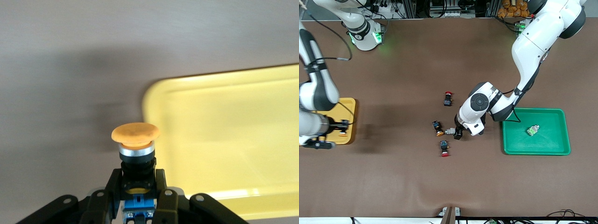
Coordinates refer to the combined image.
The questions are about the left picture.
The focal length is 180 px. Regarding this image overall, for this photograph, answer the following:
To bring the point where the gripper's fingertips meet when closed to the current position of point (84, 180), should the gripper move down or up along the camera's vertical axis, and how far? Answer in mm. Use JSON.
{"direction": "down", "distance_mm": 60}

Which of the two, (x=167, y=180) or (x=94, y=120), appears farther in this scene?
(x=167, y=180)

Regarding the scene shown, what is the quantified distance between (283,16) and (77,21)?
26.3cm

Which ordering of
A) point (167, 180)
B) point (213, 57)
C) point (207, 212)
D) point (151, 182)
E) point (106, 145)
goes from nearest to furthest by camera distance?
1. point (207, 212)
2. point (151, 182)
3. point (213, 57)
4. point (106, 145)
5. point (167, 180)

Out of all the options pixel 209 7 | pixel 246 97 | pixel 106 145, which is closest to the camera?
pixel 209 7

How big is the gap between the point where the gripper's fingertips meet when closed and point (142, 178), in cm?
2.1

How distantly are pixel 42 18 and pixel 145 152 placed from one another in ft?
0.723

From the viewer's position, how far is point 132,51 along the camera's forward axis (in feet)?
0.798

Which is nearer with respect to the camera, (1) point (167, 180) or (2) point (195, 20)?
(2) point (195, 20)

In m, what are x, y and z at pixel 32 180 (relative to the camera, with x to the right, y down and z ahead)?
(-0.211, 0.121, 0.319)

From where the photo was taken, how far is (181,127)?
0.284 m

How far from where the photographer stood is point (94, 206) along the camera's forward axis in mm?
102

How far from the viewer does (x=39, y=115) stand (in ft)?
0.903

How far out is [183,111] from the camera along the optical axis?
27.4 cm

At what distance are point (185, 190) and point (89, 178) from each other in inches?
6.87

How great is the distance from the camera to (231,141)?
0.961 ft

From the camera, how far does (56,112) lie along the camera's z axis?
0.274m

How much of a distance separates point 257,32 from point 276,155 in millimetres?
205

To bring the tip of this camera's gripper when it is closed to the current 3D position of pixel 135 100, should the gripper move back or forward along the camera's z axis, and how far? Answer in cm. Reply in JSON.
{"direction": "forward", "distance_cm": 10.4}

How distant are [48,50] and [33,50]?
20mm

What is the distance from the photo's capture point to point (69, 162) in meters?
0.306

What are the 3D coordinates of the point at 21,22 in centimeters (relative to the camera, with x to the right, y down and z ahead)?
(-16.5, -11.6, 22.9)

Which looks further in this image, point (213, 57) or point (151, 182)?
point (213, 57)

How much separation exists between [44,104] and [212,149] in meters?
0.273

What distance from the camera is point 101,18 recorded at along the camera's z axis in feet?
0.749

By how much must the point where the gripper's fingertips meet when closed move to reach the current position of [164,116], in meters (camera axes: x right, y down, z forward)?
(0.032, -0.054, 0.112)

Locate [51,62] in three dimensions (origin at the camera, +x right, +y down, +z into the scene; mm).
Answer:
(-136, -70, 247)
